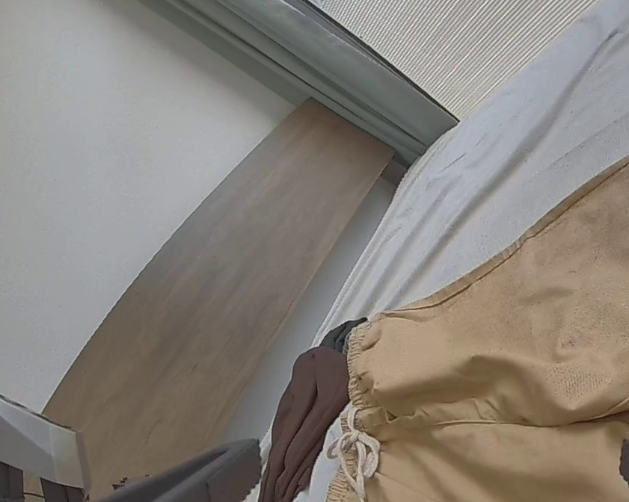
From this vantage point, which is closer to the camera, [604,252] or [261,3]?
[604,252]

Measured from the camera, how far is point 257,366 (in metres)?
1.01

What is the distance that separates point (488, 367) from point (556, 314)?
0.07 metres

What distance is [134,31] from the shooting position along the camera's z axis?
54.39 inches

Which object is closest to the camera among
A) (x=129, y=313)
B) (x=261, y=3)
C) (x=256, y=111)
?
(x=129, y=313)

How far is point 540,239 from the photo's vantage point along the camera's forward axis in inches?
13.16

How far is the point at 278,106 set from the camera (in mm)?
1456

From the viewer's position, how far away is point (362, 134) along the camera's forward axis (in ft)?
4.68

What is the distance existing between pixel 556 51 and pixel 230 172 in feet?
3.19

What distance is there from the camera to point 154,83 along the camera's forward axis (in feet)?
4.35

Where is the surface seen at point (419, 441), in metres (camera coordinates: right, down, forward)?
(0.085, 0.169, 0.311)

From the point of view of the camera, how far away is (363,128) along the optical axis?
4.592 ft

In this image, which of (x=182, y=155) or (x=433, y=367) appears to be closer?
(x=433, y=367)

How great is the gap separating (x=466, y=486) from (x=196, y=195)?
3.744ft

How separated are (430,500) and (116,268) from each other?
1025mm

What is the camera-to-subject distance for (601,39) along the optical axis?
49.2 centimetres

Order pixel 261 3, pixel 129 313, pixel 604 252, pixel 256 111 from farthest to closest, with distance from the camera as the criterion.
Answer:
pixel 256 111 → pixel 261 3 → pixel 129 313 → pixel 604 252

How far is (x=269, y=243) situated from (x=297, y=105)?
0.61 metres

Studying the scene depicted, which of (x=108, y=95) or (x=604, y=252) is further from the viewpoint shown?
(x=108, y=95)

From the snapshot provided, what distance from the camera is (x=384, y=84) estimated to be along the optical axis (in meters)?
1.24

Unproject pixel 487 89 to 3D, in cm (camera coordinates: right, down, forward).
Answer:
(53.0, -53.2, 110.4)

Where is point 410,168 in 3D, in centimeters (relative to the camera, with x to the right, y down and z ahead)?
(35.1, -31.4, 141.6)

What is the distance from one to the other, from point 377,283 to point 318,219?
475 mm
